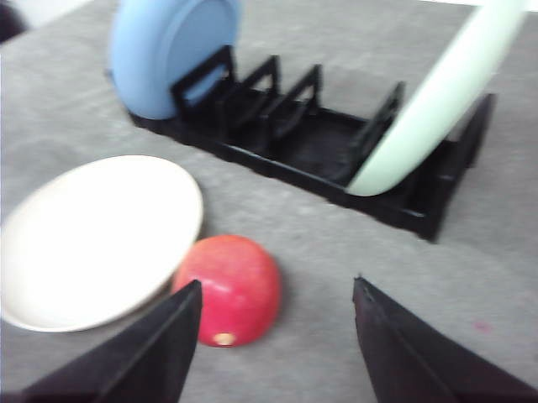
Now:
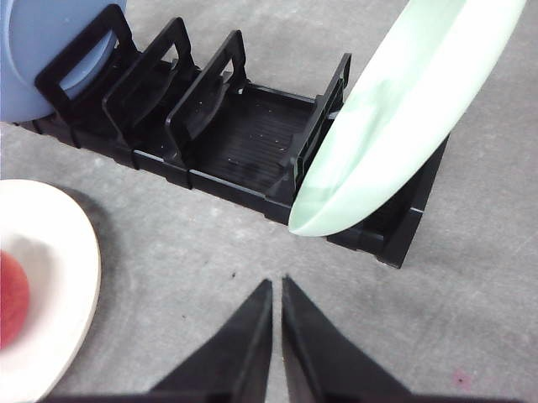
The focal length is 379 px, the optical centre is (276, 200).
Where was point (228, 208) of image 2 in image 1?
[297, 192]
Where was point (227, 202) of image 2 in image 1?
[297, 188]
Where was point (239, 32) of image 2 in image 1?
[319, 66]
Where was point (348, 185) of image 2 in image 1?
[399, 132]
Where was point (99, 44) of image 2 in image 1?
[212, 72]
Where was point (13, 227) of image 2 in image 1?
[132, 192]
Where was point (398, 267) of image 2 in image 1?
[433, 243]
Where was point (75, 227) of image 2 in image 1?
[181, 193]
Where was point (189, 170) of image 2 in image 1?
[271, 161]
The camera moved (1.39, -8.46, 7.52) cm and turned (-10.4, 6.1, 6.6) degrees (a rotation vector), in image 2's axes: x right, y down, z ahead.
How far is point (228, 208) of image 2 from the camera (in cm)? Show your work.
Same point in image 1: (297, 192)
Lens distortion: small
Without the rotation = (297, 192) rotated by (10.4, -6.1, -6.6) degrees = (251, 122)
Shift in y = 122 - 208 = -86 px
Pixels from centre = 122 - 200 = -78 px
Depth = (focal length * move down - pixels from centre * move ahead) / shift = (379 * (-8.46) - (-78) * 7.52) / (-86) = (-3206.34 - (-586.56)) / (-86) = -2619.78 / (-86) = 30.5 cm
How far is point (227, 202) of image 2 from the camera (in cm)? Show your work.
Same point in image 1: (297, 188)
Lens distortion: small
Without the rotation = (297, 188) rotated by (10.4, -6.1, -6.6) degrees = (251, 118)
Shift in y = 118 - 202 = -84 px
Pixels from centre = 118 - 200 = -82 px
Depth = (focal length * move down - pixels from centre * move ahead) / shift = (379 * (-8.46) - (-82) * 7.52) / (-84) = (-3206.34 - (-616.64)) / (-84) = -2589.7 / (-84) = 30.8 cm
